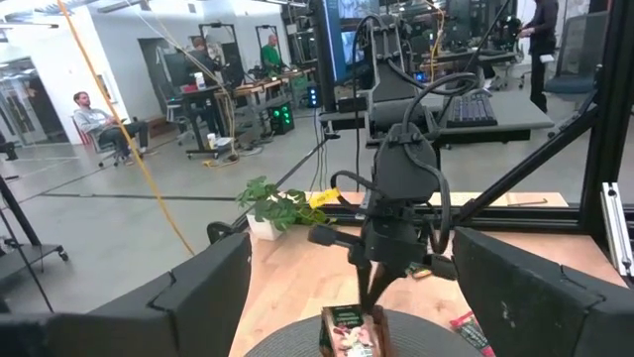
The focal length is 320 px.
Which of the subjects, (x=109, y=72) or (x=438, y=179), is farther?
(x=109, y=72)

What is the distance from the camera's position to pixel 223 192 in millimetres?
3493

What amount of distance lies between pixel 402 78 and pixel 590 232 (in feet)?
1.563

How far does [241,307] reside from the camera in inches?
3.70

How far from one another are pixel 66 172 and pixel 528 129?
6221mm

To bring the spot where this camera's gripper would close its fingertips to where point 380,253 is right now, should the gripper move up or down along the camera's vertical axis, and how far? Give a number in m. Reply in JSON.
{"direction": "down", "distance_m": 0.056}

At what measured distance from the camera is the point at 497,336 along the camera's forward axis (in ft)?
0.268

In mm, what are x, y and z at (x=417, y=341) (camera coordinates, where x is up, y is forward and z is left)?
(-216, 433, -133)

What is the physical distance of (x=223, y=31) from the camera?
16.298ft

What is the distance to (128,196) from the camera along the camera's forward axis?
387.8 centimetres

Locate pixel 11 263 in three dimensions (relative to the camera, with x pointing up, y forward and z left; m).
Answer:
(-0.628, 2.458, 2.386)

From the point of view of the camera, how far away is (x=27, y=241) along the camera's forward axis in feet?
9.483

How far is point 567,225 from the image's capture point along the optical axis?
1.959 feet

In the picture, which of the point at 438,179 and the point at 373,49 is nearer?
the point at 438,179

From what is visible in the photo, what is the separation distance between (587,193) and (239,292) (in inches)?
26.98

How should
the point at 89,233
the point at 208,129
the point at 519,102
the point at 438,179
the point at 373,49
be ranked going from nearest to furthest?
the point at 438,179 → the point at 373,49 → the point at 519,102 → the point at 89,233 → the point at 208,129

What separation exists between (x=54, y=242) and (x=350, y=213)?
3.395 m

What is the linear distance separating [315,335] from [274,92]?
5321 mm

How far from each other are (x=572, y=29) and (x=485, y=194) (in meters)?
4.129

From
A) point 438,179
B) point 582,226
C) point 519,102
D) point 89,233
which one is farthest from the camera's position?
point 89,233

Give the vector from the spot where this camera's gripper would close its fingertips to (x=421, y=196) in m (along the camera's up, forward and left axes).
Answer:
(0.005, 0.192, -0.086)

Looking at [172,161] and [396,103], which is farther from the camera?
[172,161]

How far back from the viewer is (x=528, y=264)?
2.90 inches

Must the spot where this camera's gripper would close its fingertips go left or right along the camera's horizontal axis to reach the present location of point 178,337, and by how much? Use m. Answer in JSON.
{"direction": "left", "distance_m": 0.038}

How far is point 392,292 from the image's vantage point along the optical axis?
0.531 meters

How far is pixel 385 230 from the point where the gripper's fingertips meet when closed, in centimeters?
23.9

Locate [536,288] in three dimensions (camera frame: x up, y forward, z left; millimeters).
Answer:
(-23, 68, -46)
